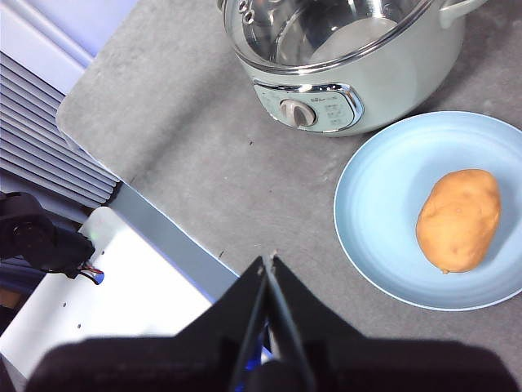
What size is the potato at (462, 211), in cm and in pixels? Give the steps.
Physical span ≈ 9.1 cm
Edges: (438, 267), (480, 170)
Span in pixels = √((480 − 438)² + (267 − 170)²) = 106 px
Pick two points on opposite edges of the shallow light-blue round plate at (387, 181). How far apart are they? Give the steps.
Physical span ≈ 19.7 cm
Edges: (428, 113), (428, 308)
Span in pixels = 308 − 113 = 195 px
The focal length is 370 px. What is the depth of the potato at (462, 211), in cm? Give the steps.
Depth = focal length × physical span / span in pixels = 370 × 9.1 / 106 = 31.8 cm
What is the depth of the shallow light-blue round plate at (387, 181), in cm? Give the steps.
Depth = focal length × physical span / span in pixels = 370 × 19.7 / 195 = 37.4 cm
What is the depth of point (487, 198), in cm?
30.8
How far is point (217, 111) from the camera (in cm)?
56.0
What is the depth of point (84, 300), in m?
0.525
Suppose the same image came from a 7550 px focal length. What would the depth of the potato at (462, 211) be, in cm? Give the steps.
Depth = focal length × physical span / span in pixels = 7550 × 9.1 / 106 = 648.2 cm
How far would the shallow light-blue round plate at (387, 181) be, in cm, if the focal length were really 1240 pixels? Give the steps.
Depth = focal length × physical span / span in pixels = 1240 × 19.7 / 195 = 125.3 cm
